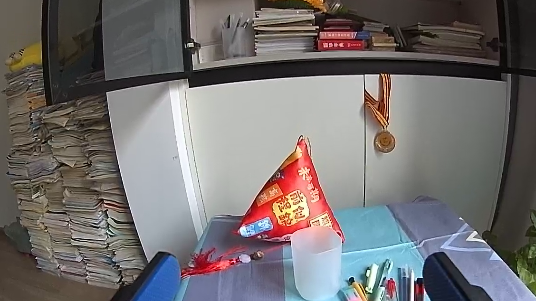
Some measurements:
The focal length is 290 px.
Prompt: Judging by the image, how wide do you think the frosted plastic cup is?
Response: 6.7 cm or so.

Prompt: Distance of the frosted plastic cup from the lens?
Response: It's about 40.1 cm away.

Prompt: Find the distance between the red triangular pillow located at (291, 202) and the frosted plastic cup located at (323, 277).
Response: Around 15.9 cm, point to point.

Prompt: Camera distance of the red triangular pillow?
Response: The camera is 51.5 cm from the red triangular pillow.

